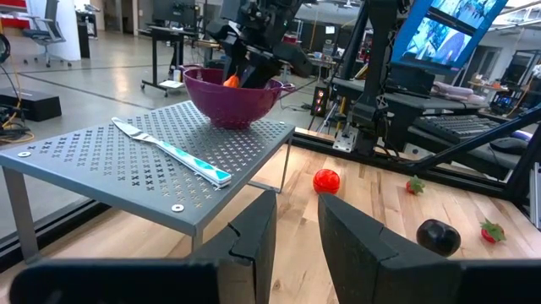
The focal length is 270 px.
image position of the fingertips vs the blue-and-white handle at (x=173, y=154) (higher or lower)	lower
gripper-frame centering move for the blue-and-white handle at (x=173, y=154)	left by 123 millimetres / down by 50 millimetres
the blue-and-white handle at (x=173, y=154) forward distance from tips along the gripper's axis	194 millimetres
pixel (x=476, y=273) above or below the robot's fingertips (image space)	below
